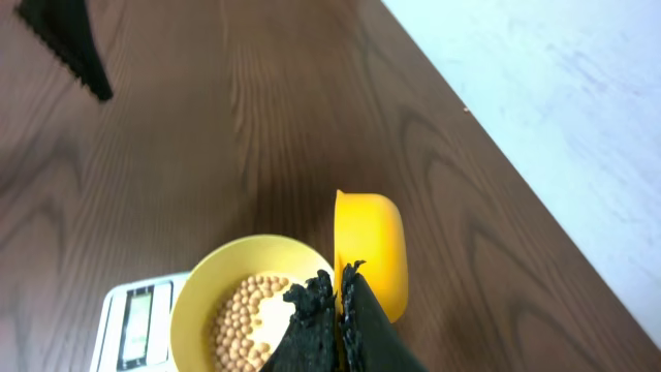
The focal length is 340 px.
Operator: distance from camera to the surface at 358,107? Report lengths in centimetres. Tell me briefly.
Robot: Around 50.7 centimetres.
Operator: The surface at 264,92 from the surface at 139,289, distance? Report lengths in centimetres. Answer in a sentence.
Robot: I get 33.1 centimetres.
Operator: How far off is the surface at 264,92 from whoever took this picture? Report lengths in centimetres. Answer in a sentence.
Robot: I'd estimate 51.8 centimetres.
